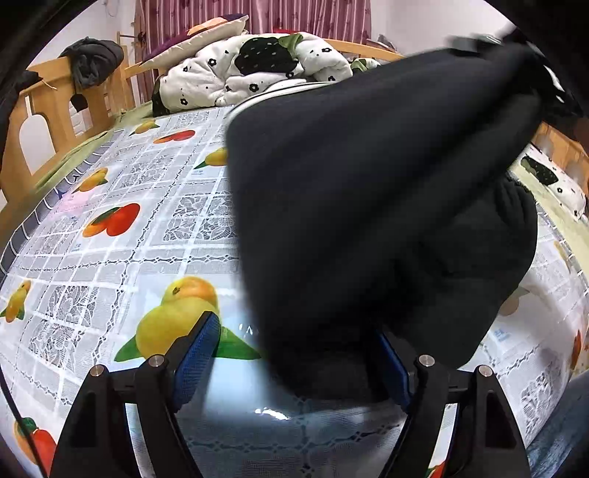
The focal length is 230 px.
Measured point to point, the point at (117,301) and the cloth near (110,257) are 5.2 centimeters apart.
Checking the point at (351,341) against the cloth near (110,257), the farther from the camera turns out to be the cloth near (110,257).
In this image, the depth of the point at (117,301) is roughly 12.2 centimeters.
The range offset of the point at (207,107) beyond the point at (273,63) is 9.6 centimeters.
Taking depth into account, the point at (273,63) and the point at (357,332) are 63.5 centimeters apart.
